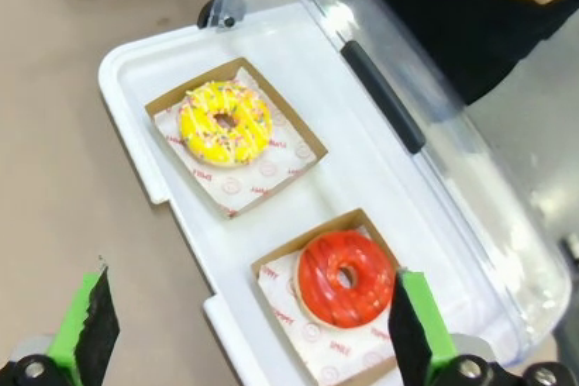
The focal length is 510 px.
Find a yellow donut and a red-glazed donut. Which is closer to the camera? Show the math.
Yellow donut: pixel (223, 117), depth ≈ 50.9 cm
Red-glazed donut: pixel (335, 258), depth ≈ 45.1 cm
Comparison: 45.1 < 50.9
Closer: red-glazed donut
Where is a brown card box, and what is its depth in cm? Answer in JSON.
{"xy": [355, 219], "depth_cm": 48.1}
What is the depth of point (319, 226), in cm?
47.1
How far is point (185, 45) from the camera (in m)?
0.552
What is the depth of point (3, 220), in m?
0.442
